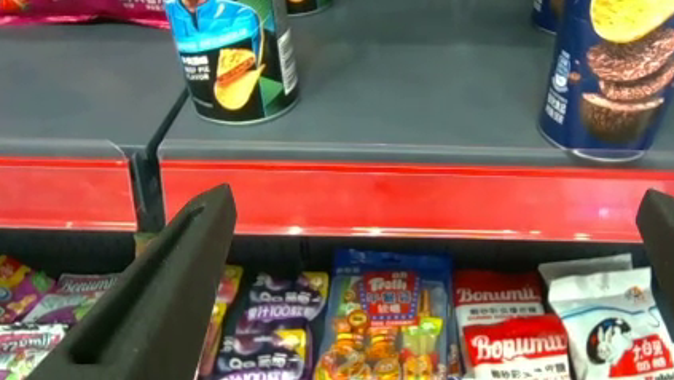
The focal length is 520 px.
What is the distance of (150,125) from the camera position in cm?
32.4

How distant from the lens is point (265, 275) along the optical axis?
2.423 feet

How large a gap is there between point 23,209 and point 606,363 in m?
0.580

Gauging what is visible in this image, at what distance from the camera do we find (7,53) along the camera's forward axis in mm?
411

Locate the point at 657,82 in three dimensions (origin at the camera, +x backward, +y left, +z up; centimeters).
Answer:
(-23.7, -15.2, 5.2)

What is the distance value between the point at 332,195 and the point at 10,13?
32.2cm

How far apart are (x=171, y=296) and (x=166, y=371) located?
0.041ft

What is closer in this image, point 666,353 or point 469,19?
point 469,19

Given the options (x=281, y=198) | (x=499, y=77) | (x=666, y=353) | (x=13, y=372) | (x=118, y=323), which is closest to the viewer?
(x=118, y=323)

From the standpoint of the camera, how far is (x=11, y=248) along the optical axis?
0.848 metres

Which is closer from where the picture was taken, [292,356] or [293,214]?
[293,214]

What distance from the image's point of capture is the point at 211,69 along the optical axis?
29.8 centimetres

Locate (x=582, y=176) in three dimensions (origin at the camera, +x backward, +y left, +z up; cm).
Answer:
(-26.3, -12.9, 0.7)

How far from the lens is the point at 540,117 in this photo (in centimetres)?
29.4

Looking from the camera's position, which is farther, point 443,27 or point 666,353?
point 666,353

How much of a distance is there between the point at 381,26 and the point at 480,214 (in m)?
0.204

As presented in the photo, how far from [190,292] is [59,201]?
24.9 centimetres

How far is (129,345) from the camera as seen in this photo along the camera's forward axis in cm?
8.2

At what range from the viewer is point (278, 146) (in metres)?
0.294

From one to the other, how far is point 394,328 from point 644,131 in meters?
0.438

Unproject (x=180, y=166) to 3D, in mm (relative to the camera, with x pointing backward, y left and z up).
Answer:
(-296, 83, 12)

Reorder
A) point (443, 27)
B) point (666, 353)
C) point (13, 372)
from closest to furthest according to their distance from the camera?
point (443, 27), point (666, 353), point (13, 372)

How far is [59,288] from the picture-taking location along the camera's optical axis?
2.558 ft
